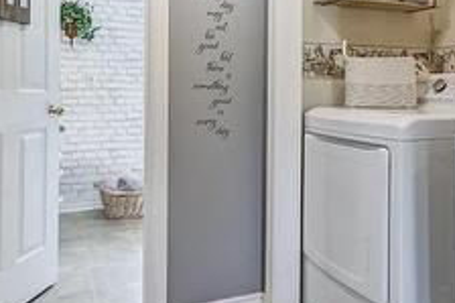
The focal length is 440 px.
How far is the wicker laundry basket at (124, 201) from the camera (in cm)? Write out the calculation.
Edge pixels: (101, 203), (143, 203)
Actual size: about 33.5 cm
Size in the image = 143 - 101 = 42 px
Distance from the camera = focal length * actual size / size in the image = 440 * 33.5 / 42 = 351.0 cm
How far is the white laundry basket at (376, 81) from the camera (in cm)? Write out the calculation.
Edge pixels: (343, 81), (418, 82)
Actual size: about 32.2 cm
Size in the image = sqrt((418 - 343)^2 + (82 - 81)^2) = 75 px
Distance from the camera = focal length * actual size / size in the image = 440 * 32.2 / 75 = 188.9 cm
